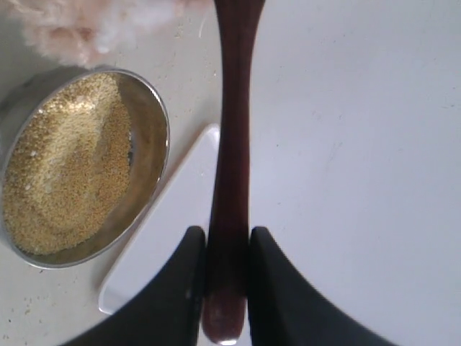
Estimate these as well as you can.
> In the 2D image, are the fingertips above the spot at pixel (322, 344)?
yes
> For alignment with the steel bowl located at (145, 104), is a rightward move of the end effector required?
no
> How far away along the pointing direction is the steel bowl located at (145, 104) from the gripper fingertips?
16.3 cm
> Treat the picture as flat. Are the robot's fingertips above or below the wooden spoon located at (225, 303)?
above
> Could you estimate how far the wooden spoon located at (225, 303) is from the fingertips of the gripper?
1.9 cm
